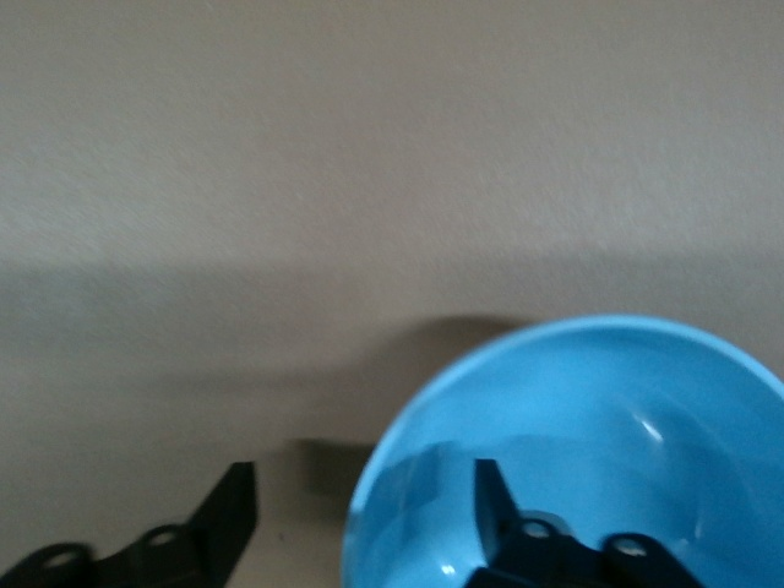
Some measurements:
- Relative to where the hand is now, is the blue bowl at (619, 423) left or right? Reply in plain English.
- With the gripper as reference, the blue bowl sits to the right.
- The blue bowl — how far ahead of the fingertips along the approach axis? Reply in plain English.
- In the gripper's forward direction, the gap from the tips to the blue bowl measures 0.6cm.
- In the eye-in-hand camera, how far vertically is the blue bowl from the gripper's approach line? Reply in plain English.
- Measured in the wrist cam image, the blue bowl's vertical distance from the end effector's aim line is 1.8cm up.
